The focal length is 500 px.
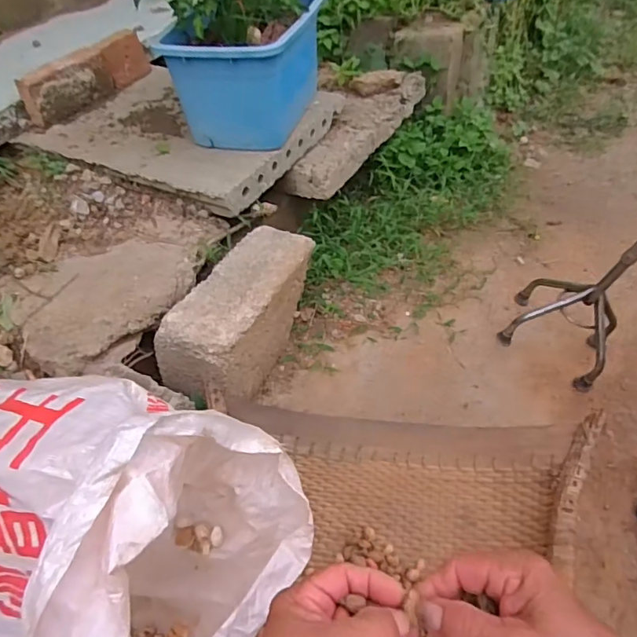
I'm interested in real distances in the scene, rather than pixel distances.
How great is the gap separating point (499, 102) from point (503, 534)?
153.5 centimetres

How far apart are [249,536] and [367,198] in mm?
1083

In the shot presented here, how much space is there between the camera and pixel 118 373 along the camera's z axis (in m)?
0.73

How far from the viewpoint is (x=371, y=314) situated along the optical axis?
1.11 metres

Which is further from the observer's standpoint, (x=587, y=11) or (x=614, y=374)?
(x=587, y=11)

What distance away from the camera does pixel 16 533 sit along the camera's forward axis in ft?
1.26

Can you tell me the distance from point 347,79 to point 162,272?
827mm

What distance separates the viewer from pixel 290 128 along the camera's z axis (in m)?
1.09

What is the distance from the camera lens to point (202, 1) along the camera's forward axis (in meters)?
0.93

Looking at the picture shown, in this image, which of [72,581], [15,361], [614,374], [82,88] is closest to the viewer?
[72,581]

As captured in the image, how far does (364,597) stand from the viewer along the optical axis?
0.979 ft

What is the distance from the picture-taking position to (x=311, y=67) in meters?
1.16

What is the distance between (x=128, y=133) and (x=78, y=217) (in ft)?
0.96

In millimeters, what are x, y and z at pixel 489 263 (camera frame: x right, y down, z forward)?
(420, -134, 1238)

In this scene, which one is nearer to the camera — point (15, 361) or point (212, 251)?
point (15, 361)

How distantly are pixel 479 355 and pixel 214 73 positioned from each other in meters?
0.76

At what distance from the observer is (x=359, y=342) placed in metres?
1.06

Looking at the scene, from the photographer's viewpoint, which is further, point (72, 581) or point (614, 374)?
point (614, 374)

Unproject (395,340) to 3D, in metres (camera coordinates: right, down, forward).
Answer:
(0.163, 0.048, 1.063)

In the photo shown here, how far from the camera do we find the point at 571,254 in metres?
1.24

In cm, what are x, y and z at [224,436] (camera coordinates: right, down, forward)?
(-7.4, 9.2, 38.7)

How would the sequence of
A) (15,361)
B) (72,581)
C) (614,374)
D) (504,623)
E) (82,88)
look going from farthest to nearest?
(82,88), (614,374), (15,361), (72,581), (504,623)

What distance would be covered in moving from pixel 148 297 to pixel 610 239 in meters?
1.11
